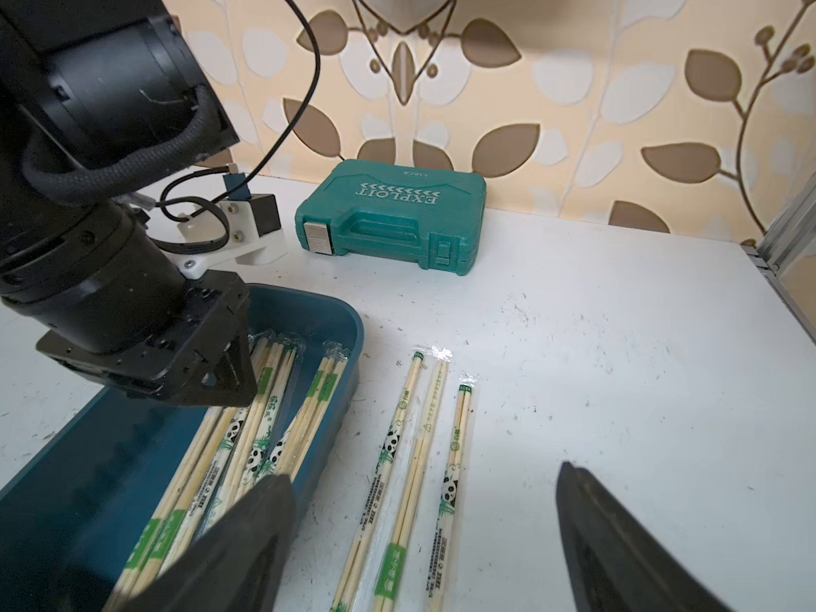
gripper lateral delta to the green tool case @ column 382, row 210 - Left 5.2 centimetres
gripper lateral delta to the smooth plastic tray @ column 41, row 553 - Left 23.8 centimetres
the smooth plastic tray @ column 41, row 553 forward offset from fingertips along the gripper's pointing direction - 6.2 centimetres
TCP approach distance the green tool case @ column 382, row 210 - 41.0 centimetres
up-down alignment to the smooth plastic tray @ column 41, row 553, tool frame - Down 14.1 centimetres
